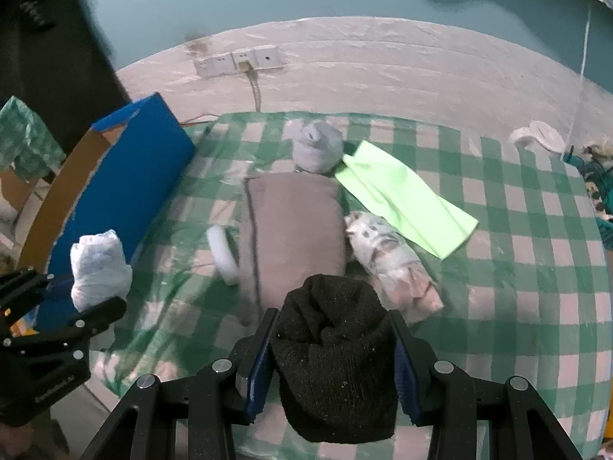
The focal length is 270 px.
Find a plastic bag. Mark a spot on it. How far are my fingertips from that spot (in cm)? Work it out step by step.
Where the fingertips would meet: at (334, 323), depth ≈ 12.9 cm
Plastic bag: at (408, 290), depth ≈ 19.9 cm
Forward = object depth - fingertip depth = 19.9 - 12.9 = 7.0 cm
Right of the fingertips ≈ 5.8 cm
Down from the fingertips ≈ -0.5 cm
Straight-line distance = √(forward² + right² + down²) = √(7.0² + 5.8² + (-0.5)²) = 9.1 cm
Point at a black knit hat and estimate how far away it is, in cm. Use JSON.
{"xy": [332, 344], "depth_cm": 9.0}
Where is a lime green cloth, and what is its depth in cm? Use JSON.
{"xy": [387, 187], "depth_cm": 28.0}
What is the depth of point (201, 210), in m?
0.291
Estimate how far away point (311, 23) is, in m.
0.524
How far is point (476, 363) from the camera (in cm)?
20.4
